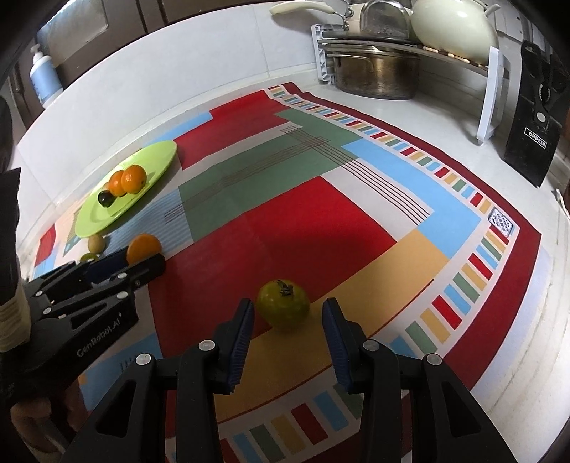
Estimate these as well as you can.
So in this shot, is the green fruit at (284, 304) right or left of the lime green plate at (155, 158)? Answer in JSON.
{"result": "right"}
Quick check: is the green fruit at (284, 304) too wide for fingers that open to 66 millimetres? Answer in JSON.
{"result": false}
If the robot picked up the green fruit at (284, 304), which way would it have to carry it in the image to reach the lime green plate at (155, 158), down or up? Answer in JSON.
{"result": "up"}
